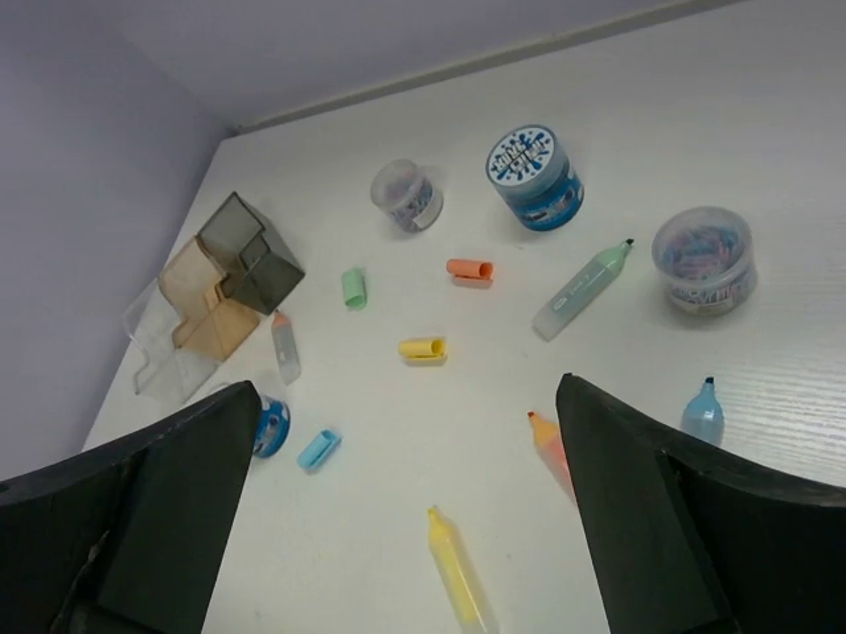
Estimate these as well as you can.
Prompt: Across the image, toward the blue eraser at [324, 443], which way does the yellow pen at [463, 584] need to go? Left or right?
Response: left

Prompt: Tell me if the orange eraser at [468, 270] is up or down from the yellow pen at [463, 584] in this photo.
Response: up

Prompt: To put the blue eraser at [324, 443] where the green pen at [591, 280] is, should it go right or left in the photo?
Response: right

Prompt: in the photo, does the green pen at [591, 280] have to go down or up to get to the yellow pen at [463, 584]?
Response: down

